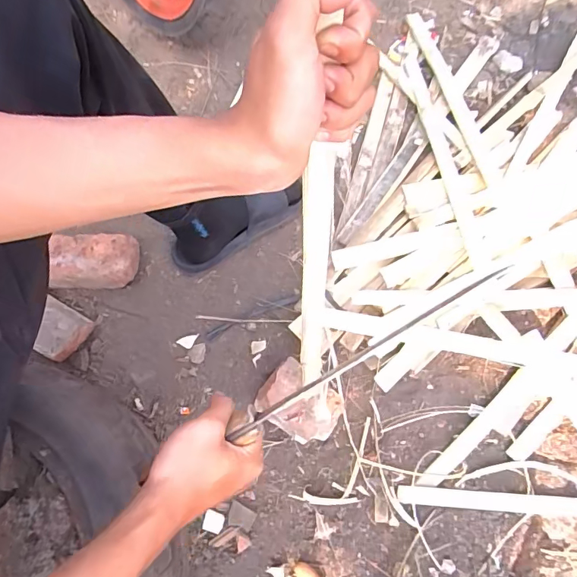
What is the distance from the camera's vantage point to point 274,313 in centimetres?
77.4

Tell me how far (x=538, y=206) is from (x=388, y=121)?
0.322 metres

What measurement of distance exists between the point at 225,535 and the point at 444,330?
0.449 metres

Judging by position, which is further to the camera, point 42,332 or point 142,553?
point 42,332

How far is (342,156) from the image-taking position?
0.840m

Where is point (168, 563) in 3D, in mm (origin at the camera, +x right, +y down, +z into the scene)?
(-135, 311, 504)

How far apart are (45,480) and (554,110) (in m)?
1.073

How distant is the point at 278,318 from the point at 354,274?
151mm

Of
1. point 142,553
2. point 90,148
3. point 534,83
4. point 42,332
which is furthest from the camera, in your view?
point 534,83

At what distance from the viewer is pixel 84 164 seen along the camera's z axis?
0.823 feet

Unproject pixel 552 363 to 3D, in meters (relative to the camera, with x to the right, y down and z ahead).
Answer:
(0.411, 0.116, 0.692)

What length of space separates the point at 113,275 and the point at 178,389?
219 mm

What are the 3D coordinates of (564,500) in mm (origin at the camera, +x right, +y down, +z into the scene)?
(401, 309, 644)

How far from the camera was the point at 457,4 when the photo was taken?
3.408ft

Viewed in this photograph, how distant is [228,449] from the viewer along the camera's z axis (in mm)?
372

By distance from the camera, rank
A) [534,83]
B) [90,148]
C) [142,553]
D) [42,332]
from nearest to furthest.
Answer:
[90,148] < [142,553] < [42,332] < [534,83]

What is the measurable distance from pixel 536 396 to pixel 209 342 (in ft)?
1.752

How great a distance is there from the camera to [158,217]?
2.180 feet

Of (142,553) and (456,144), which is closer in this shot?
(142,553)

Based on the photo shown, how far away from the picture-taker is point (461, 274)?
738 millimetres

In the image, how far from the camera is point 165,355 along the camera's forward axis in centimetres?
74.9

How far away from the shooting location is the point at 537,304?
2.388 ft
